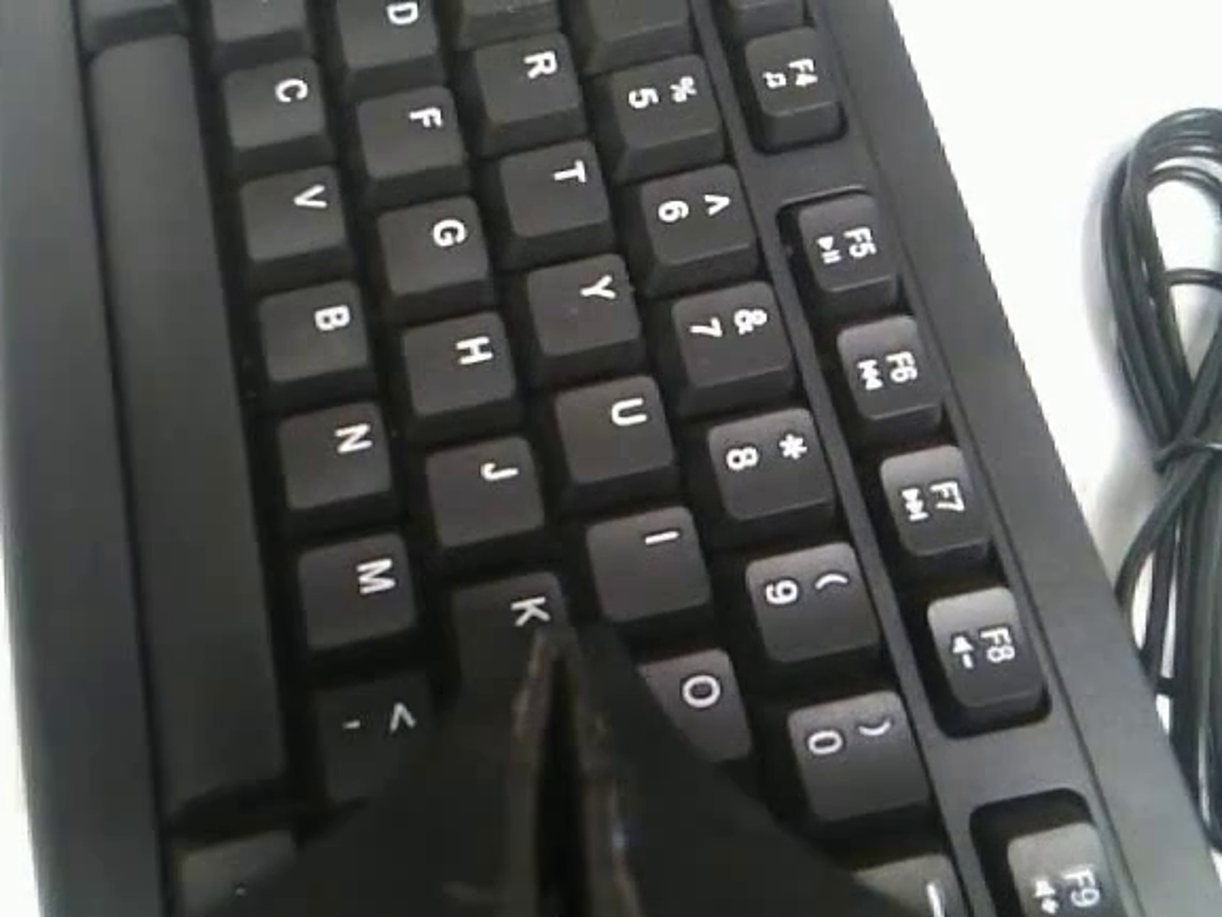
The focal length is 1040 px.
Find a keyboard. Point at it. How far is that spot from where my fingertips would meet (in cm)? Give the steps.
Where the fingertips would meet: pixel (555, 761), depth ~ 12.0 cm
Keyboard: pixel (437, 255), depth ~ 14.8 cm
Forward = object depth - fingertip depth = 14.8 - 12.0 = 2.8 cm
Right of the fingertips ~ -1.6 cm
Down from the fingertips ~ -6.4 cm
Total distance = sqrt(forward**2 + right**2 + down**2) = sqrt(2.8**2 + (-1.6)**2 + (-6.4)**2) = 7.2 cm
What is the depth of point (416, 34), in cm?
15.8
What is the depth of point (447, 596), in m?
0.134
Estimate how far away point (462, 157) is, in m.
0.152
